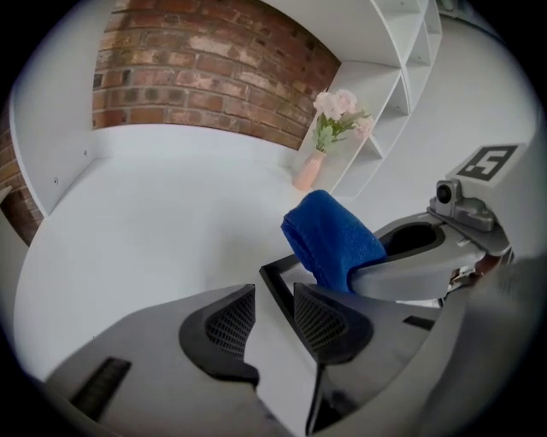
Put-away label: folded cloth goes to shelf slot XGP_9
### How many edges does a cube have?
Twelve edges

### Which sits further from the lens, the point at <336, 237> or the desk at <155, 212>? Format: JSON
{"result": "desk at <155, 212>"}

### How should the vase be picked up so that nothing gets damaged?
Grip the vase gently around its body and keep it upright so the flowers don't fall out.

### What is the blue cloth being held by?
Another gripper on the right

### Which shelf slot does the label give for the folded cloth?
Shelf slot XGP_9

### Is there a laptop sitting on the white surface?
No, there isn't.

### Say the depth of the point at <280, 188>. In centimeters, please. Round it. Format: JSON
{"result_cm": 34}

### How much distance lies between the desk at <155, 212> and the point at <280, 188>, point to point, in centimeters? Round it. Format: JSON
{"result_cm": 28}

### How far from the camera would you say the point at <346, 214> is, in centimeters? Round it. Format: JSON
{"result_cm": 8}

